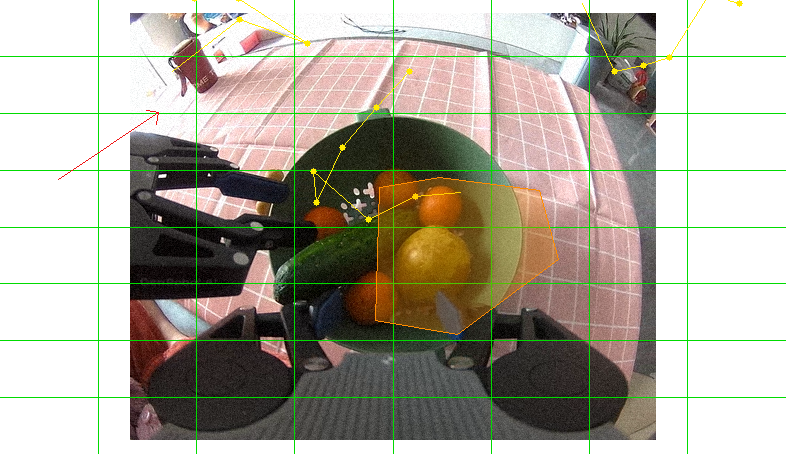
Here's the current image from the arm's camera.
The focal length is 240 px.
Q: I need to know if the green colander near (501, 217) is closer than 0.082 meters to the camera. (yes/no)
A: No
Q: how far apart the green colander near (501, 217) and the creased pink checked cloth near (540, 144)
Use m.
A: The distance is about 0.193 meters.
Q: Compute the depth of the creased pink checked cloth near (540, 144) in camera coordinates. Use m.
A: 0.284 meters, roughly.
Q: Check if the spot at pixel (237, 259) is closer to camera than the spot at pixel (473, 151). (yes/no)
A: Yes
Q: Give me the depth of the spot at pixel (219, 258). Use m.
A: 0.075 meters from the camera.
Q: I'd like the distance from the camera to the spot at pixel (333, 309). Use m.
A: Roughly 0.113 meters.
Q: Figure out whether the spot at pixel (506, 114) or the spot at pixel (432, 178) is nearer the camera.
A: Should be the spot at pixel (432, 178).
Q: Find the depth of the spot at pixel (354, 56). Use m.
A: Depth: 0.382 meters.
